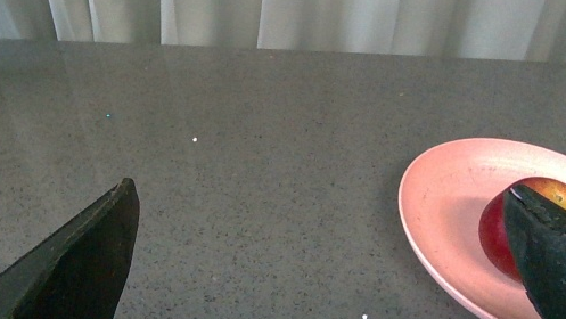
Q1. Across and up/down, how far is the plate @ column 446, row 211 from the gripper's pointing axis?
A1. You'd move 6.0 in right and 9.1 in down.

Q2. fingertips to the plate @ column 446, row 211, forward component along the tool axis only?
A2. It's 9.4 in.

